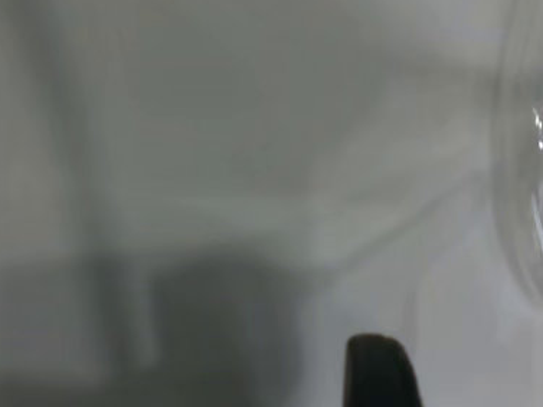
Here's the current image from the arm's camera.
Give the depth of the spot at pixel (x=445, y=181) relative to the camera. 17.2 centimeters
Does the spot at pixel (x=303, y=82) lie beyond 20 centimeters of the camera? Nope
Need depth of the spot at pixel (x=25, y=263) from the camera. 10.2 centimeters
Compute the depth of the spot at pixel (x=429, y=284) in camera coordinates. 17.3 centimeters
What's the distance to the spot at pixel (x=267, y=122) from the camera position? 12.7 centimeters
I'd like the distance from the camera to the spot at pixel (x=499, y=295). 19.6 centimeters
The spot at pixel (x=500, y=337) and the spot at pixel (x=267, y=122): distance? 9.7 centimeters
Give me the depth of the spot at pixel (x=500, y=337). 19.9 centimeters
